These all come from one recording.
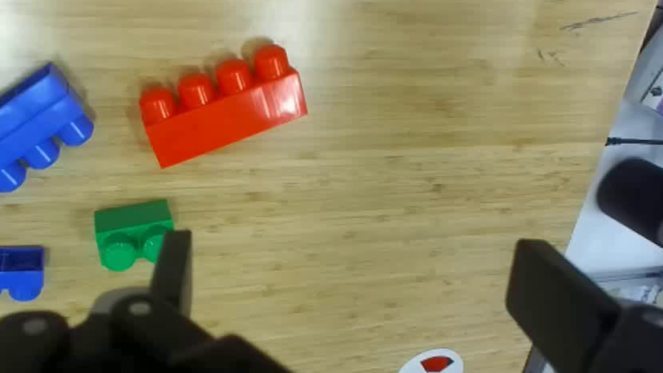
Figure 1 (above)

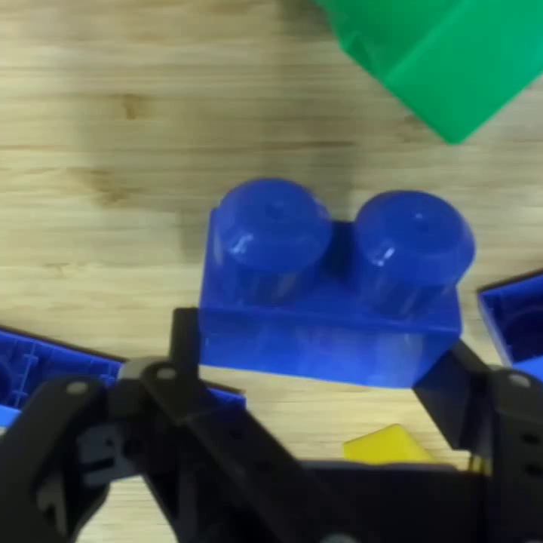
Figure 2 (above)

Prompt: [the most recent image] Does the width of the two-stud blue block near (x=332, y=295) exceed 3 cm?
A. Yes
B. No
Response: A

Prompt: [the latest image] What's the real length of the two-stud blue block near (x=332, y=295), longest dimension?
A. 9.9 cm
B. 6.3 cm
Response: B

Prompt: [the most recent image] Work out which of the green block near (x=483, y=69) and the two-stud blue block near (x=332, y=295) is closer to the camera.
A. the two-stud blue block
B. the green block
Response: B

